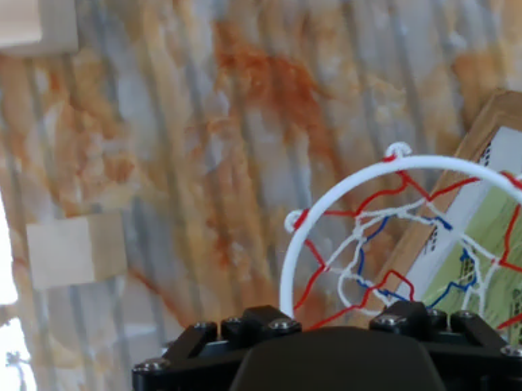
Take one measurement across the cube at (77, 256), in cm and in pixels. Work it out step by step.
Real size: about 5.8 cm
Opposite edges: (72, 218), (82, 284)
Apparent size = sqrt((82 - 72)^2 + (284 - 218)^2) = 67 px
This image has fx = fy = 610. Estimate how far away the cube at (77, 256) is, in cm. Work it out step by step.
Depth = focal length * real size / apparent size = 610 * 5.8 / 67 = 52.8 cm
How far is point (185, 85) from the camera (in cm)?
58.6
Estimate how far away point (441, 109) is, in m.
0.553
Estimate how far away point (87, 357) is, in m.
0.601
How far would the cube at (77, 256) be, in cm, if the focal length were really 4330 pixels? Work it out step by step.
Depth = focal length * real size / apparent size = 4330 * 5.8 / 67 = 374.8 cm
